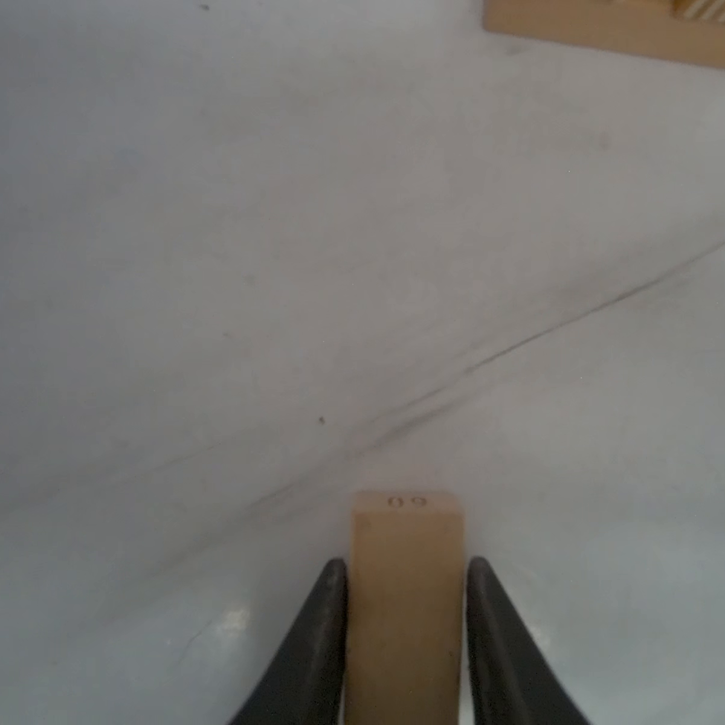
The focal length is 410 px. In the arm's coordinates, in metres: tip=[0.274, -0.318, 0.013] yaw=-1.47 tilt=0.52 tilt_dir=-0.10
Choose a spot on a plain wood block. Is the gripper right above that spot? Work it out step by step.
Plain wood block: pixel (405, 595)
Going straight down, the gripper lands at: (406, 587)
Error right in the picture ≈ -0.002 m
Error up in the picture ≈ 0.003 m
Picture right, in the arm's axes = (cos(yaw), sin(yaw)) = (cos(-1.47), sin(-1.47)) = (0.101, -0.995)
Picture up, in the arm's axes = (-sin(yaw), cos(yaw)) = (0.995, 0.101)
Move = error right * picture right + error up * picture up = -0.002 * (0.101, -0.995) + 0.003 * (0.995, 0.101) = (0.003, 0.002) m
Goal = tip + move = (0.274, -0.318) + (0.003, 0.002) = (0.277, -0.316) m
Length of the move = sqrt(0.003^2 + 0.002^2) = 0.004 m
Lined up (within 0.02 m)? 0.004 < 0.02, so yes
